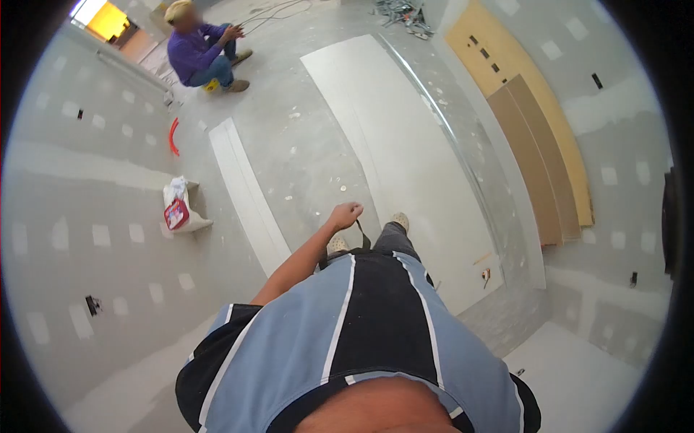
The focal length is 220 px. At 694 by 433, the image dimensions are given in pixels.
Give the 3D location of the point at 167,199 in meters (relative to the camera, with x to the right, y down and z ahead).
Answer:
(-1.119, -0.156, 1.124)

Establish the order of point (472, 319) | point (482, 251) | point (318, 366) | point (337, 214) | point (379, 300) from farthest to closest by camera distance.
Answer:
point (482, 251) > point (472, 319) > point (337, 214) > point (379, 300) > point (318, 366)

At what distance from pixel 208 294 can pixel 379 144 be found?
5.163 ft

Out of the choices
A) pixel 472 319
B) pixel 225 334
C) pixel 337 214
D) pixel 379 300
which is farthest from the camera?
pixel 472 319

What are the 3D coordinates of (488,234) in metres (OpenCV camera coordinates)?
(1.068, 0.078, 1.342)

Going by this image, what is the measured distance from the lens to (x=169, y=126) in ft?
4.330

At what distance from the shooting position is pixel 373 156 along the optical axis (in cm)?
138.4

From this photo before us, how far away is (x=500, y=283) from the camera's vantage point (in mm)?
1309

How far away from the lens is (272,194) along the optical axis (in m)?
1.410

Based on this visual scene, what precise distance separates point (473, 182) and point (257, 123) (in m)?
1.594

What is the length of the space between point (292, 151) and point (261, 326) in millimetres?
1345

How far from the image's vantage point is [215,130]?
1.411 meters

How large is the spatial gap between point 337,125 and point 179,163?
1.260m

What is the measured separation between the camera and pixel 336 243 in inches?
54.00

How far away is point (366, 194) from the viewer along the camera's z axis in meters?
1.412

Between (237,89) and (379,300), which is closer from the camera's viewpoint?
(379,300)

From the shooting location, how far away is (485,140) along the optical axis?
1297 mm

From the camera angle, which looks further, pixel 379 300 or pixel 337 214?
pixel 337 214

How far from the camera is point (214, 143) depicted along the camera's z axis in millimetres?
1424

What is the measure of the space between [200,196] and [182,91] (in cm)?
106.3

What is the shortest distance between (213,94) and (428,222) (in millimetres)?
1917

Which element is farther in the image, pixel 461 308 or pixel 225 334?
pixel 461 308

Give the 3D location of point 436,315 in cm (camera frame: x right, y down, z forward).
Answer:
(12.6, 12.0, 25.4)
